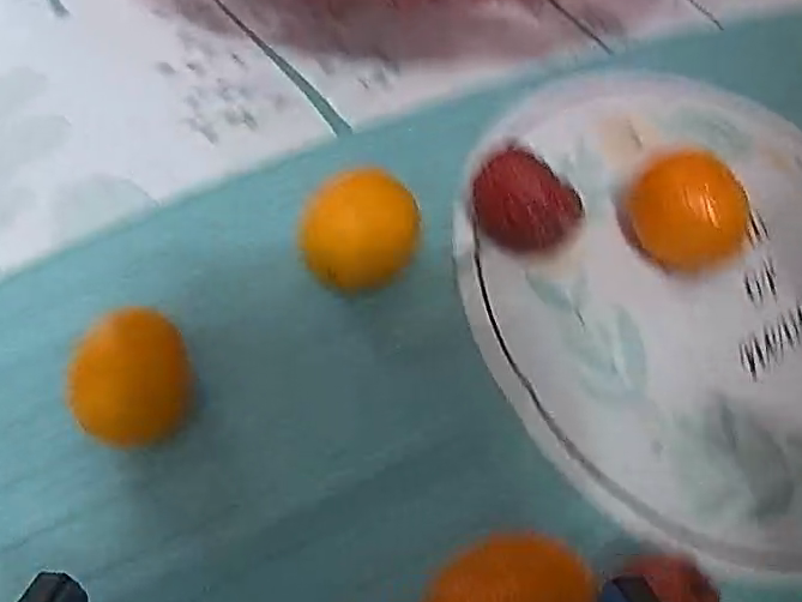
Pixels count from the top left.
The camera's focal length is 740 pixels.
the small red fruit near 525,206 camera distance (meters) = 0.20
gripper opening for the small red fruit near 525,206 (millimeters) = 32
